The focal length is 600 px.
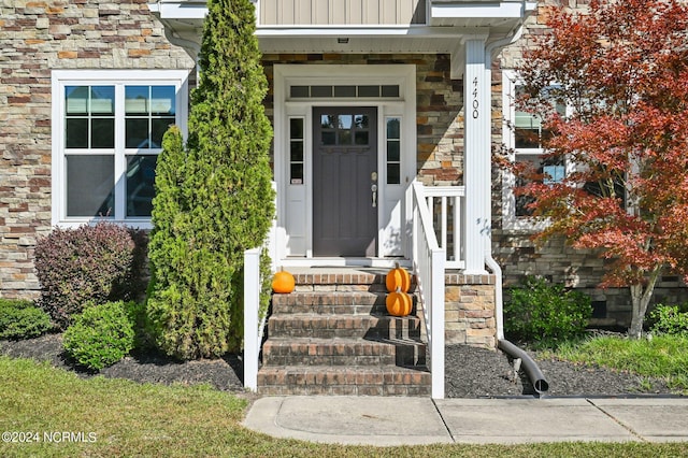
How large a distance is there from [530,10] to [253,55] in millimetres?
2785

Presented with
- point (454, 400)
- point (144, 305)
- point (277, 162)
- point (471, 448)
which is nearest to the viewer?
point (471, 448)

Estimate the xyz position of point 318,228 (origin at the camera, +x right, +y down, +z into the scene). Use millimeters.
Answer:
(-327, -7, 7820)

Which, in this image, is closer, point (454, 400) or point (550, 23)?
point (454, 400)

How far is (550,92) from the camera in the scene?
6965 millimetres

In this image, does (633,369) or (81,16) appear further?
(81,16)

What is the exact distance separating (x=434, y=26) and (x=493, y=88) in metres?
1.79

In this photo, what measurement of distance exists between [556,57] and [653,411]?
3846 mm

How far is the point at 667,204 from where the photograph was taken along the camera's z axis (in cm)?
627

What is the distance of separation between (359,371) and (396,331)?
2.34 ft

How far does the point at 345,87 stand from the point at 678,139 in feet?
12.8

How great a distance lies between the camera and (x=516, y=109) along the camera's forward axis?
23.4 ft

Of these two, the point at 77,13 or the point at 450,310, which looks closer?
the point at 450,310

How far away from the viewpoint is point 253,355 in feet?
16.8

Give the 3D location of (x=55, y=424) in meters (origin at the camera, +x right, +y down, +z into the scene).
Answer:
(-2.00, 1.35, 4.18)

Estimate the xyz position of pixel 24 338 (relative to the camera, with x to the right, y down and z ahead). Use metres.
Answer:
(-3.63, 1.24, 6.86)

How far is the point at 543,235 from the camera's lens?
6668mm

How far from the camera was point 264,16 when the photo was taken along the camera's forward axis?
20.8 feet

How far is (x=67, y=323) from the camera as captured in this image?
6992mm

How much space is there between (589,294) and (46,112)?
24.2 ft

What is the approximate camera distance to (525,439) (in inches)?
158

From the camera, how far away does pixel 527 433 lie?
4113mm

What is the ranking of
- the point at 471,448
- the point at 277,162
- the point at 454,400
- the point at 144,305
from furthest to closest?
the point at 277,162 → the point at 144,305 → the point at 454,400 → the point at 471,448
